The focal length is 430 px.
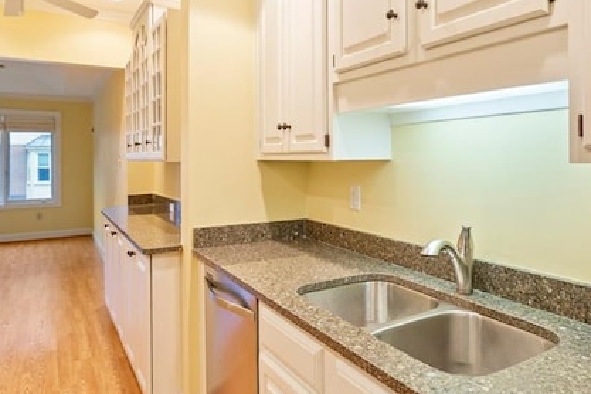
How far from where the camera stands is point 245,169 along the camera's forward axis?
2202 millimetres

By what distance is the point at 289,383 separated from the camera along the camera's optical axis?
1350 mm

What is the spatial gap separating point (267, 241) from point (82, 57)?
9.39 ft

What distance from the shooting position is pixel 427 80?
1.21 meters

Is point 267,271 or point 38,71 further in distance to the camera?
point 38,71

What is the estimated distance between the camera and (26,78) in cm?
615

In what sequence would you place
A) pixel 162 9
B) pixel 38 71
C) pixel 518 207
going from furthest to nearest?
pixel 38 71, pixel 162 9, pixel 518 207

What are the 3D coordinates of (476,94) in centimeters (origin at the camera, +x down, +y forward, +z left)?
(-28, 111, -49)

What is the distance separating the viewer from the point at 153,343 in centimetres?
221

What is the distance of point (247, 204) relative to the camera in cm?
222

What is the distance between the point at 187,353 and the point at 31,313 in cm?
252

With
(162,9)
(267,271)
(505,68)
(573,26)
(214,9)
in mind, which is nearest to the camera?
(573,26)

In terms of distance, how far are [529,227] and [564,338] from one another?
1.12ft

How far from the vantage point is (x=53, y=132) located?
7.71 metres

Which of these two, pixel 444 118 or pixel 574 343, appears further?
pixel 444 118

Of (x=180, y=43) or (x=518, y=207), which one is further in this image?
(x=180, y=43)

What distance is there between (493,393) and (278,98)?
1.44 metres

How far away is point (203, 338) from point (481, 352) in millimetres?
1322

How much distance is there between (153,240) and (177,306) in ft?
1.24

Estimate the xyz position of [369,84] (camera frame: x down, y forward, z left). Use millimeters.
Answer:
(-384, 1440, -252)

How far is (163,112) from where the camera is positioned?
8.09 ft

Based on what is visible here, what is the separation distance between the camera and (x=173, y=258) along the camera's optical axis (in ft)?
7.12

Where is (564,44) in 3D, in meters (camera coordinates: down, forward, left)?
(-0.32, 0.86, -0.57)
